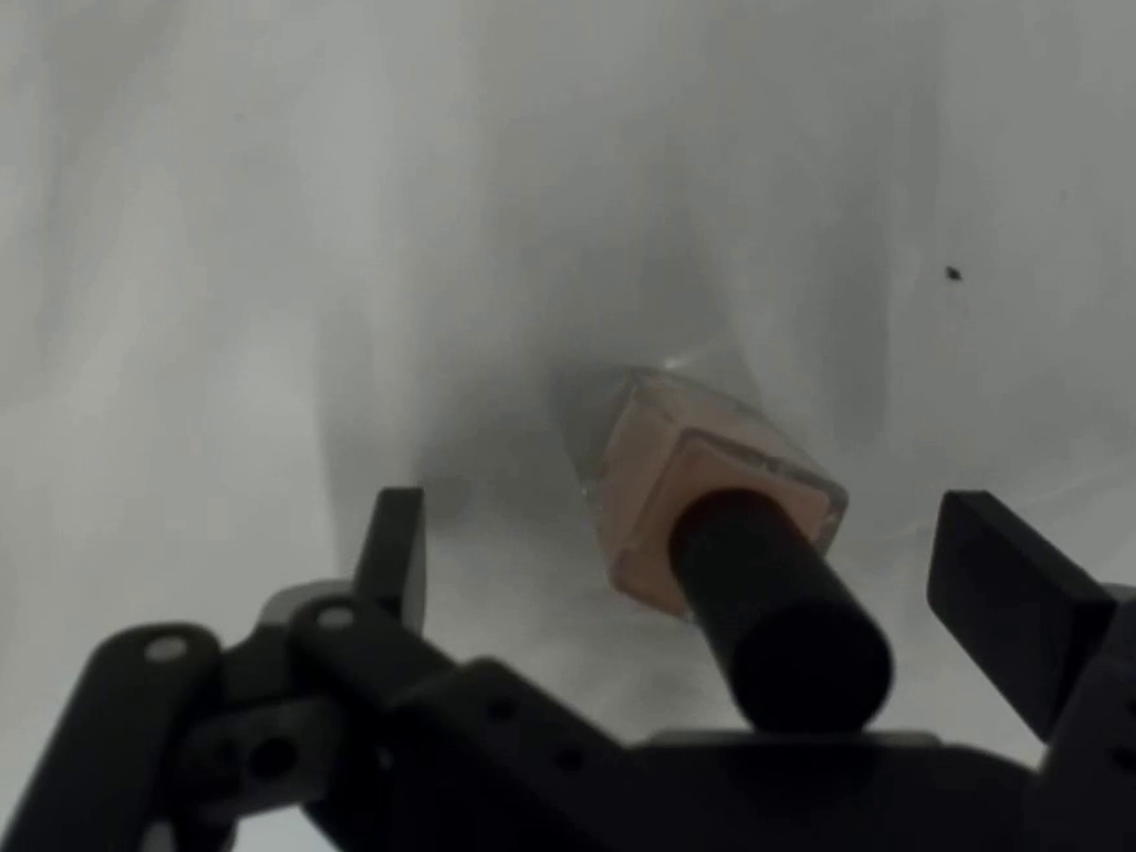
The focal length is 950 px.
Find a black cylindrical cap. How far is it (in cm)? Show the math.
Pixel: (802, 652)
Edge pixels: (712, 648), (842, 582)
Span in the image = √((842 - 712)² + (648 - 582)²) = 146 px
True span ≈ 1.6 cm
Depth = focal length × true span / span in the image = 950 × 1.6 / 146 = 10.4 cm
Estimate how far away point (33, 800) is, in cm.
8.5
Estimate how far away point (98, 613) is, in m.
0.184
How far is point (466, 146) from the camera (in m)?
0.163
